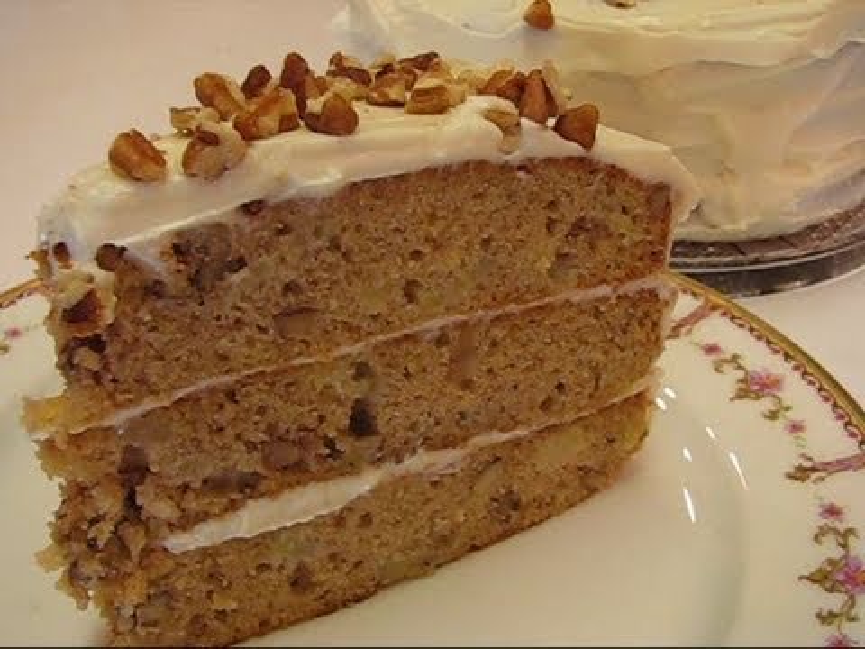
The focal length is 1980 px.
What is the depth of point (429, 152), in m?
0.333
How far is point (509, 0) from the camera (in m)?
0.439
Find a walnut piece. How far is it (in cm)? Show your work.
Pixel: (269, 116)
Edge pixels: (238, 132), (294, 103)
Size in pixels = sqrt((294 - 238)**2 + (132 - 103)**2) = 63 px
Physical size ~ 1.1 cm
Distance from the camera = focal length * physical size / size in pixels = 1980 * 1.1 / 63 = 34.6 cm
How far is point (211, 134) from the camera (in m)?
0.320
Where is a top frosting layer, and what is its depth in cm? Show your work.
Pixel: (321, 172)
Edge pixels: (45, 210), (662, 145)
Size in pixels = sqrt((662 - 45)**2 + (210 - 145)**2) = 620 px
Physical size ~ 10.2 cm
Distance from the camera = focal length * physical size / size in pixels = 1980 * 10.2 / 620 = 32.6 cm
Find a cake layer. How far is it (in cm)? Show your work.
Pixel: (354, 273)
Edge pixels: (62, 348), (667, 191)
Size in pixels = sqrt((667 - 62)**2 + (348 - 191)**2) = 625 px
Physical size ~ 10.7 cm
Distance from the camera = focal length * physical size / size in pixels = 1980 * 10.7 / 625 = 33.9 cm
